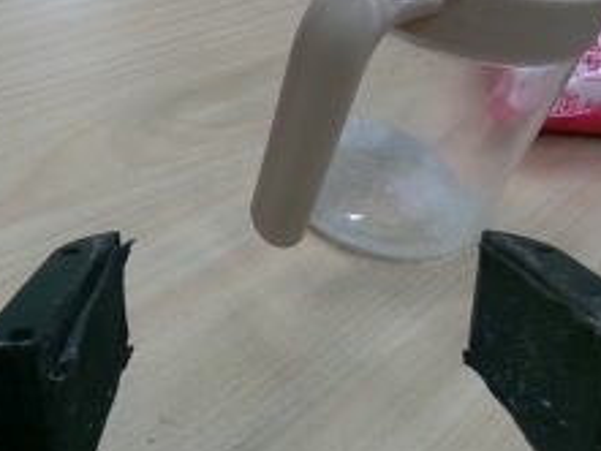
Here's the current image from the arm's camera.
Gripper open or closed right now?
Open
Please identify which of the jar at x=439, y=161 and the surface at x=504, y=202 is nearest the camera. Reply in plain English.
Comparing how far the jar at x=439, y=161 and the surface at x=504, y=202 are from the camera, the nearer is the jar at x=439, y=161.
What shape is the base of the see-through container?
Round
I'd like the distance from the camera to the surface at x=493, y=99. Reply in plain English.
The camera depth at the surface at x=493, y=99 is 15.8 centimeters.
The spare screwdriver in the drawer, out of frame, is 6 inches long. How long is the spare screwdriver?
6 inches
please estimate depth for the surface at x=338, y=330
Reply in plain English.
The picture puts the surface at x=338, y=330 at a depth of 17.4 centimeters.
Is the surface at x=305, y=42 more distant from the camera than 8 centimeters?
Yes
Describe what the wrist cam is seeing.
A clear container with a grey-beige rim and handle stands on a light wood-grain surface. Two dark gripper fingers come in from the lower left and right. Something pink and red is partly visible at the right edge.
